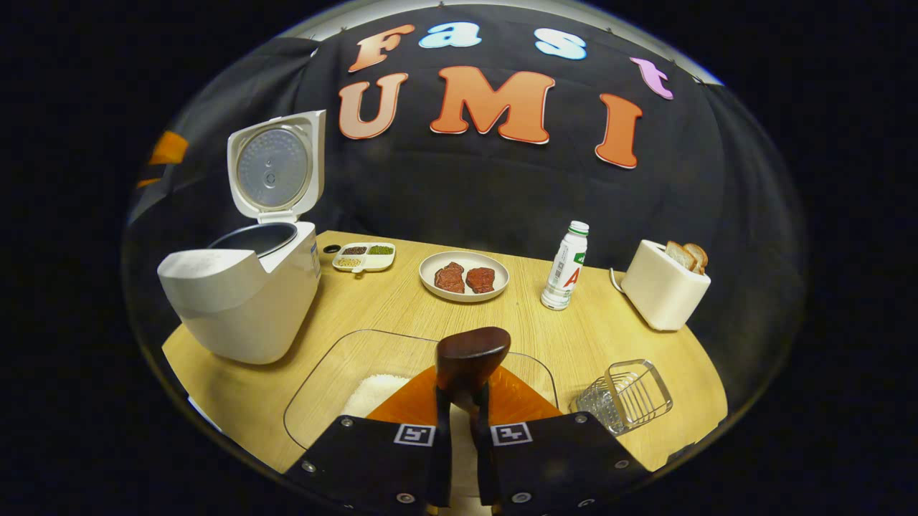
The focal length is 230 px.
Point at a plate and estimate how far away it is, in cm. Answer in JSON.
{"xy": [473, 260], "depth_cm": 57.8}
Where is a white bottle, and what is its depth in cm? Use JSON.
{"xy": [571, 251], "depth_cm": 37.3}
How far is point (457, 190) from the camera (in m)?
0.68
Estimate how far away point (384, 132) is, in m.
0.62
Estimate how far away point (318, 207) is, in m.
0.82
